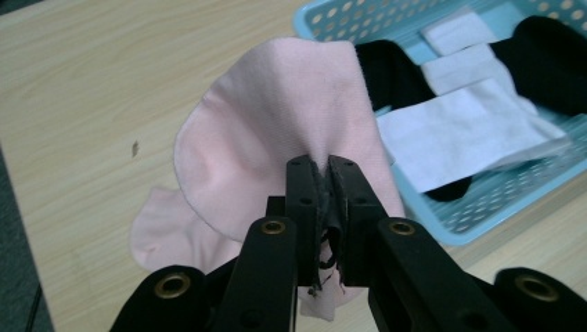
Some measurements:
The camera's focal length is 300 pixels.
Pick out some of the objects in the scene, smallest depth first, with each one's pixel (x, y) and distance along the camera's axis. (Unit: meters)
blue plastic basket: [492, 198], 0.245 m
white sock: [470, 130], 0.277 m
white sock: [443, 75], 0.299 m
black sock: [392, 79], 0.305 m
black sock: [546, 58], 0.306 m
white sock: [464, 28], 0.331 m

